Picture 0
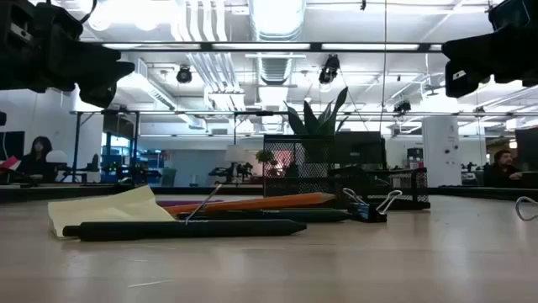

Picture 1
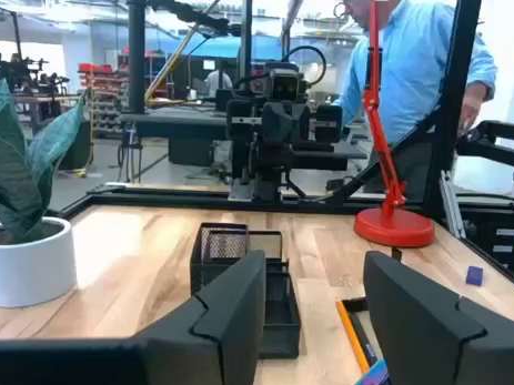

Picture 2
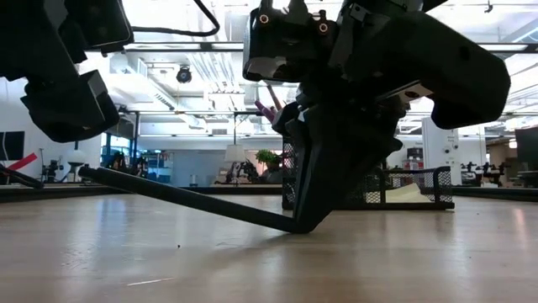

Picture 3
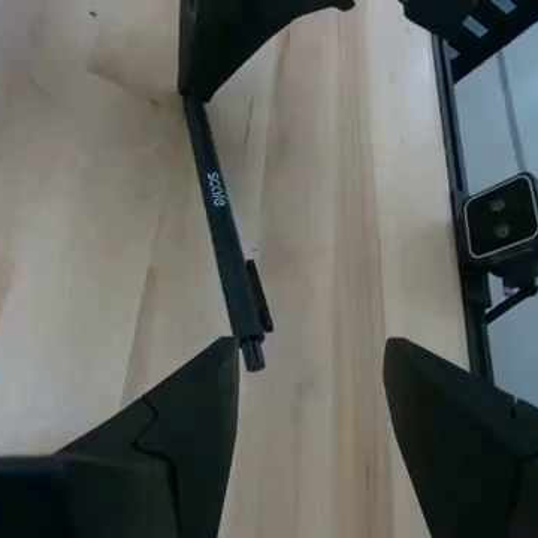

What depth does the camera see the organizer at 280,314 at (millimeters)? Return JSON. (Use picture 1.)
{"value_mm": 370}
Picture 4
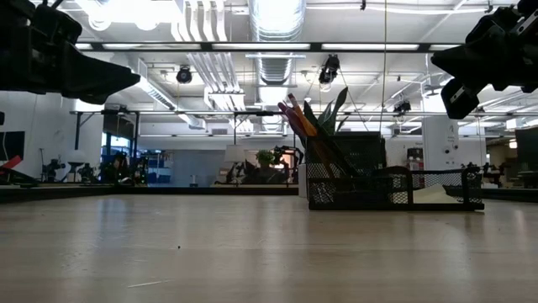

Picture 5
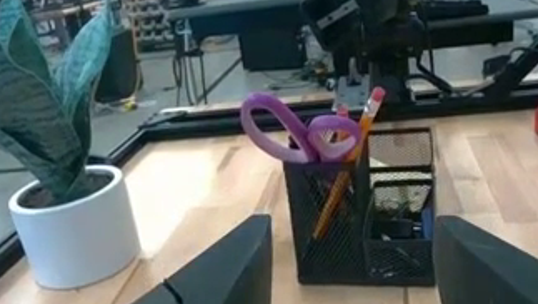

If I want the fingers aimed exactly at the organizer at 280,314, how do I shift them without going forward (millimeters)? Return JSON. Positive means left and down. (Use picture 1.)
{"left_mm": 15, "down_mm": 179}
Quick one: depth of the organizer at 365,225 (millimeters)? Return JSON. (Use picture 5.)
{"value_mm": 396}
